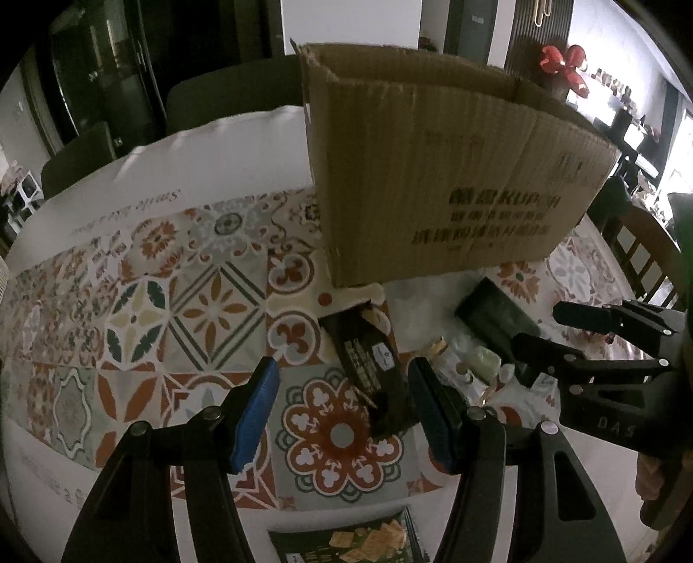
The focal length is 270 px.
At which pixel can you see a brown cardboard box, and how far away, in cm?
(438,173), 11.6 cm

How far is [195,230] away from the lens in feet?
0.799

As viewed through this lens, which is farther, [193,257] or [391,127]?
[193,257]

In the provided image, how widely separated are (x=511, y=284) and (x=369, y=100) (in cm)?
20.2

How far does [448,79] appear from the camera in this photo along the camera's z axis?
6.87 inches

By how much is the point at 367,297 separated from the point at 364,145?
4.81 inches

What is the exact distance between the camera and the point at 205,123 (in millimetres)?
416

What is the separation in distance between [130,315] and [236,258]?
0.398 ft

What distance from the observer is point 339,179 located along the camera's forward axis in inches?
4.50

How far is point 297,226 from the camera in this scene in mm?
241

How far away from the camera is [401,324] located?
19.0 centimetres

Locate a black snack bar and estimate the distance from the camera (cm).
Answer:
(368,359), 16.6 cm

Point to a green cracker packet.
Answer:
(346, 541)

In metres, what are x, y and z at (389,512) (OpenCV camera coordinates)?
(0.029, 0.136, 0.123)

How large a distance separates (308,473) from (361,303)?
12.4cm

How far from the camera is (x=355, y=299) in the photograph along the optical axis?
0.659 feet

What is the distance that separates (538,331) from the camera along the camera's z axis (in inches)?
6.58

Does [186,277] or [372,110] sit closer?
[372,110]

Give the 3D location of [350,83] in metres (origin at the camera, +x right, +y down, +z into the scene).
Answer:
(0.002, -0.076, 0.074)

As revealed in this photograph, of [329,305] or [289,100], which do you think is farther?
[289,100]
